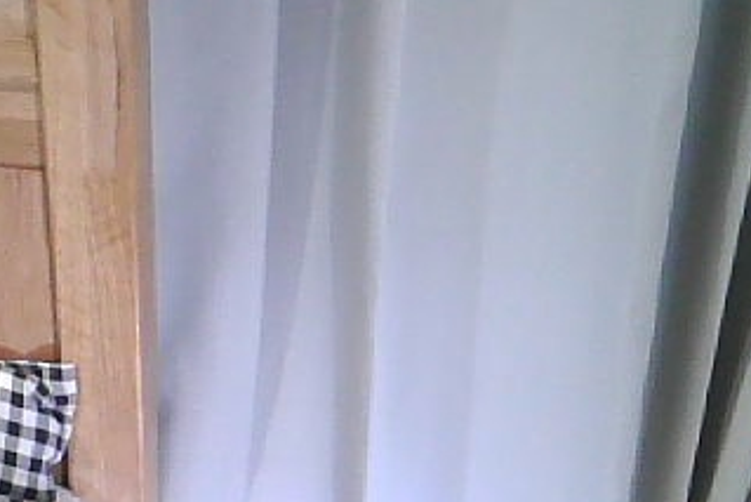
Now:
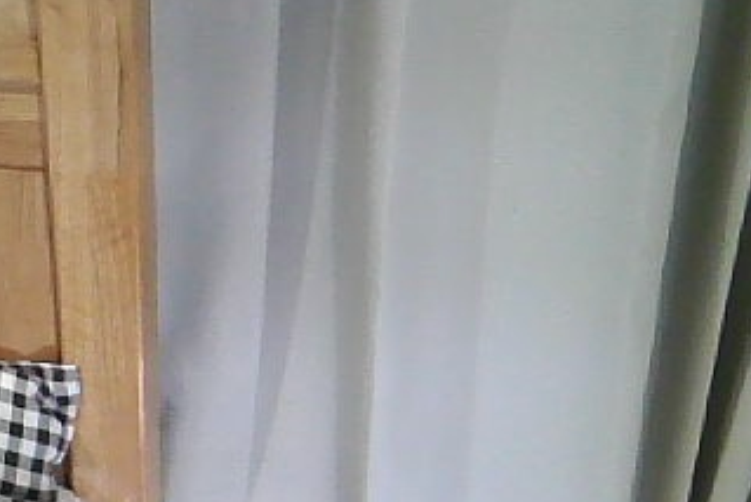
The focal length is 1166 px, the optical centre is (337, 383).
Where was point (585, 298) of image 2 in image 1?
[584, 296]
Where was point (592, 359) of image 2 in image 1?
[591, 357]
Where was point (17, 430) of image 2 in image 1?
[16, 429]
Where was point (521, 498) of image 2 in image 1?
[520, 497]
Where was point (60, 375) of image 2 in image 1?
[58, 375]
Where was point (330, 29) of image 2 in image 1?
[329, 27]
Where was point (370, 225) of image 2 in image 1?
[369, 223]
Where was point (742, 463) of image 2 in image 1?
[741, 461]
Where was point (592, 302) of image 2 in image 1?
[591, 301]
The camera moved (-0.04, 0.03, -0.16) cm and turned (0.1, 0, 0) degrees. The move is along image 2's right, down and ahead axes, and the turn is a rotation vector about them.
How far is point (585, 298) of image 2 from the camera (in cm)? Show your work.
Match in image 1: (584, 296)
Lens distortion: small
With the camera's turn undone = (584, 296) rotated by (-0.1, 0, 0) degrees = (584, 298)
Disparity in x = 584 - 585 = -1 px, too small to triangulate
Depth by eye ≈ 93.2 cm
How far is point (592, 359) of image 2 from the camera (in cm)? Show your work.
Match in image 1: (591, 357)
Lens distortion: small
With the camera's turn undone = (591, 357) rotated by (-0.1, 0, 0) degrees = (591, 359)
Disparity in x = 591 - 592 = -1 px, too small to triangulate
Depth by eye ≈ 95.1 cm
